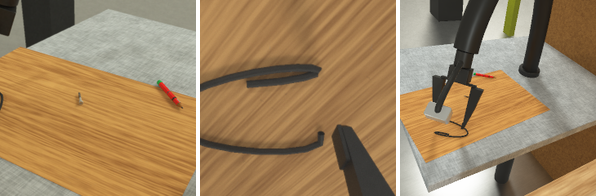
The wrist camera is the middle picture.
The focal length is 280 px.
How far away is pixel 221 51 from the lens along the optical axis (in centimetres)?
14.2

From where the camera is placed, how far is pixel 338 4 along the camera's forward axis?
5.65 inches

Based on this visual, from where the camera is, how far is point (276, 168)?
0.195m

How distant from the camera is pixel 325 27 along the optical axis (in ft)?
0.487

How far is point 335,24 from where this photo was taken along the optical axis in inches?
5.85

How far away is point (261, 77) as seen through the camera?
6.12 inches

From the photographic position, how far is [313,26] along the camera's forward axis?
0.147m

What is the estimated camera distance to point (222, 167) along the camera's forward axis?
185mm

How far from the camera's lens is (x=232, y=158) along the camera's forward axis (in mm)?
182

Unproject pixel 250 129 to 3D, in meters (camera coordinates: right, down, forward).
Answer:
(-0.030, 0.020, 0.173)
